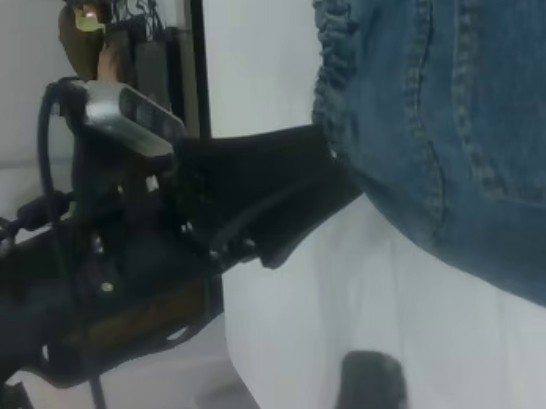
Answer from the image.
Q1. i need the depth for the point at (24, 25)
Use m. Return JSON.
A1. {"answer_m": 2.04}

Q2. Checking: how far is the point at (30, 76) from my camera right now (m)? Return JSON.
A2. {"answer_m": 2.06}

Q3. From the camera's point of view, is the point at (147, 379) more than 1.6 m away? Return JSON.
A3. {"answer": true}

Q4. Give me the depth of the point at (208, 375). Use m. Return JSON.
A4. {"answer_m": 2.07}

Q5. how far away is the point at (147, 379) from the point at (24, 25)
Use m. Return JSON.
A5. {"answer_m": 0.79}

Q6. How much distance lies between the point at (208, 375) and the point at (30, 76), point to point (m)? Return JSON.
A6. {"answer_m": 0.75}

